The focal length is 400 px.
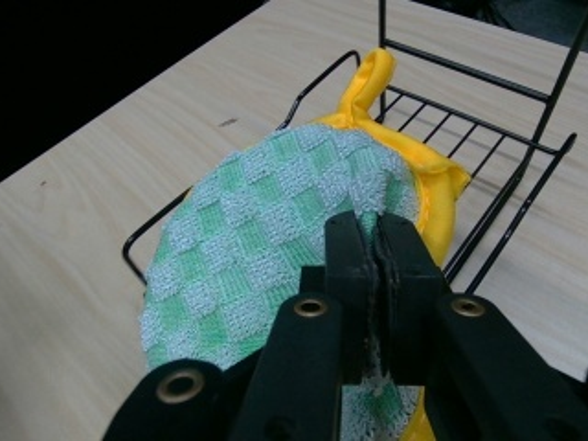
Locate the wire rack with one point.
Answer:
(513, 195)

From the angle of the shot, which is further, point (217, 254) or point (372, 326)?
point (217, 254)

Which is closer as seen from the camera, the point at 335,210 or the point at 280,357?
the point at 280,357

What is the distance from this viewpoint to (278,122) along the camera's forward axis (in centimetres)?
31.7

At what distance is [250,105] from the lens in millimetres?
336

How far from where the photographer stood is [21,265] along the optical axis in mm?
289

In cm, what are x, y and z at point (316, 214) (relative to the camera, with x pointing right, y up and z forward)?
(0.8, 0.2, 13.2)

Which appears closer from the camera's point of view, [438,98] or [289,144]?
[289,144]

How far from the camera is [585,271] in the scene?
201 millimetres

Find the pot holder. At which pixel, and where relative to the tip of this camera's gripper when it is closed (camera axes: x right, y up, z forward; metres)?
(256, 228), offset (-0.032, 0.004, 0.029)

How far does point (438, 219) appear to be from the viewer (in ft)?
0.45

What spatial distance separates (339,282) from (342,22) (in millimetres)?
366

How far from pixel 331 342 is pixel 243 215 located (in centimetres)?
8.9

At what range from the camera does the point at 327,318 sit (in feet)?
0.23

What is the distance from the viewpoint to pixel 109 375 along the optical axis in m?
0.23

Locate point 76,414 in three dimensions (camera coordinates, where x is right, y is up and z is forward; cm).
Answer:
(-11.4, -10.2, 22.0)

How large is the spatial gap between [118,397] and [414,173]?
19.2 cm

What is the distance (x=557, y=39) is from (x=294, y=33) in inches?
48.30

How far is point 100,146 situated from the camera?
1.135 ft
